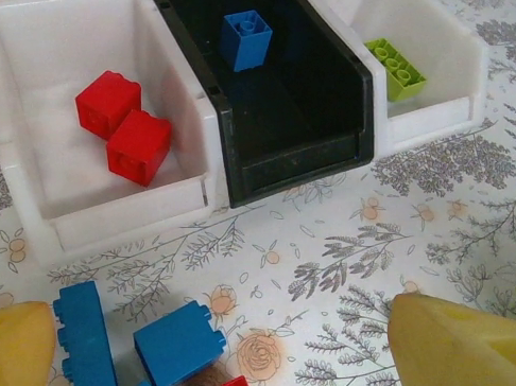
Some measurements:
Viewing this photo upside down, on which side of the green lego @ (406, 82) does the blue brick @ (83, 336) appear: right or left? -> right
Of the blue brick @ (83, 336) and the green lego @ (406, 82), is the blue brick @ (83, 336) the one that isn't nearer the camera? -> no
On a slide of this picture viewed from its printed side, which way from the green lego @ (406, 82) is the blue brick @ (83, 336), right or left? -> left
